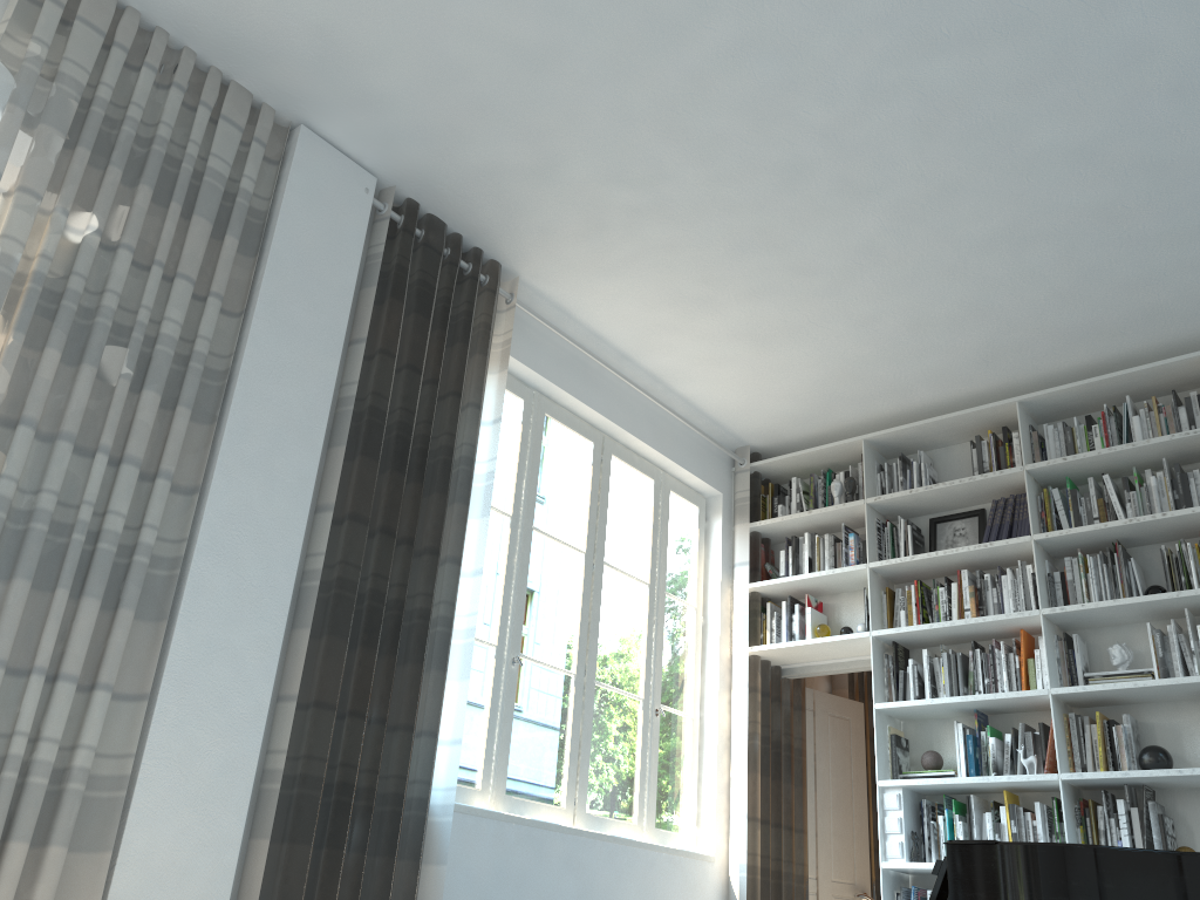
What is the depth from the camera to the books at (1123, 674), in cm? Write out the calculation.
Opposite edges: (1084, 678), (1154, 672)
True size across the view ≈ 31.6 cm
Apparent size = sqrt((1154 - 1084)^2 + (678 - 672)^2) = 70 px
Focal length ≈ 1040 px
Distance = focal length * true size / apparent size = 1040 * 31.6 / 70 = 469.5 cm
